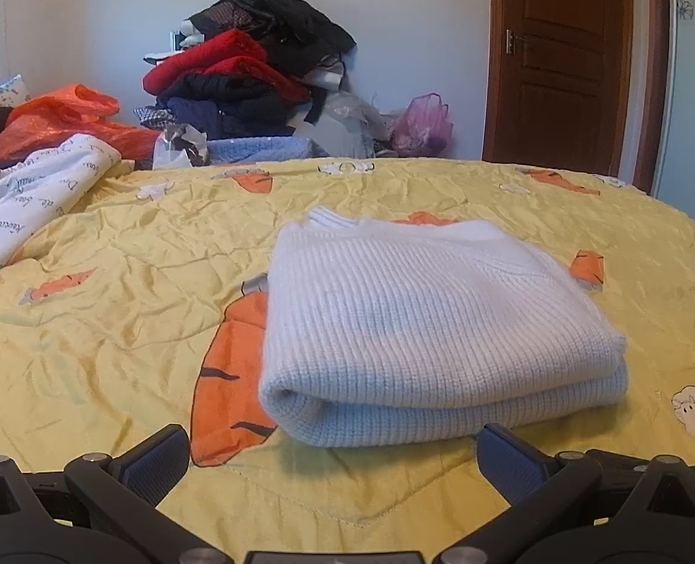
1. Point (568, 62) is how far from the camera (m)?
~2.11 m
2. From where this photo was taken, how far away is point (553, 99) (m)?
~2.21 m
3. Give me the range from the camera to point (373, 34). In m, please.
~2.15 m
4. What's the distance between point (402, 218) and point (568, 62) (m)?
~2.29 m
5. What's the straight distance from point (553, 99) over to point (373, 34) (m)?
~1.07 m
